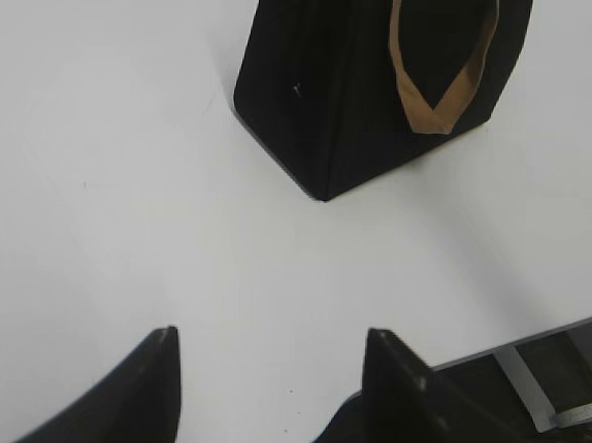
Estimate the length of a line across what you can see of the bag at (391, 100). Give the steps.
True span ≈ 26.7 cm
Opposite edges: (233, 100), (497, 100)
Apparent span = 497 - 233 = 264 px
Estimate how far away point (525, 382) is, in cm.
40.1
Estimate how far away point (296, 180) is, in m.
0.475
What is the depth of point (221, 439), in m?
0.327
